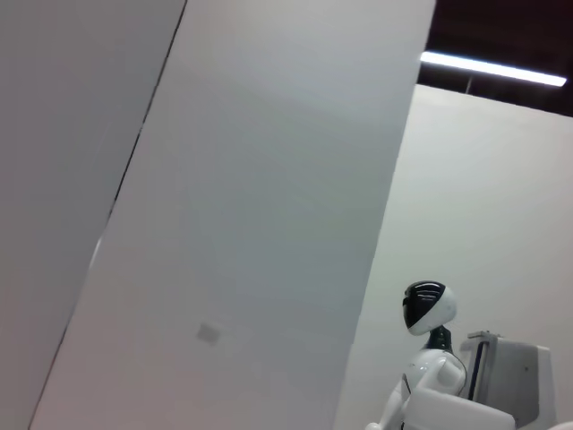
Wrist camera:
Prompt: Report the point-to-point distance between the point at column 511, row 360 and the point at column 453, row 90. In cm, please.
Response: ~256 cm

Prompt: From the camera, how far is the point at column 511, row 360? In cm, please.
Response: ~186 cm

Prompt: Which is nearer to the camera, would you say: the point at column 434, row 313 or the point at column 214, row 349?
Response: The point at column 214, row 349

Prompt: What depth would a depth sensor at the camera report for the point at column 545, row 388? In cm, please.
Response: ~185 cm

Prompt: Guess how far the point at column 453, row 90 is from the lens. In cm, please.
Response: ~395 cm

Prompt: Length of the straight line joining the point at column 214, row 349 and the point at column 55, row 392? In cm, please.
Response: ~23 cm

